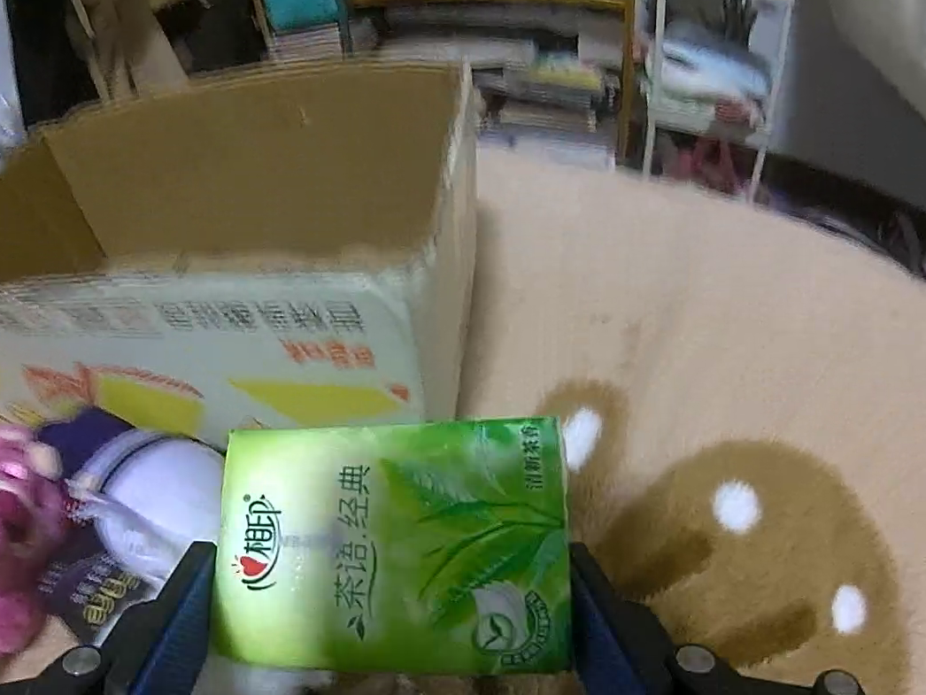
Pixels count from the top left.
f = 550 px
Determine the physical width of the green tissue pack. Roughly 4.8 cm
Compute the depth of the white rack in camera coordinates. Roughly 58.5 cm
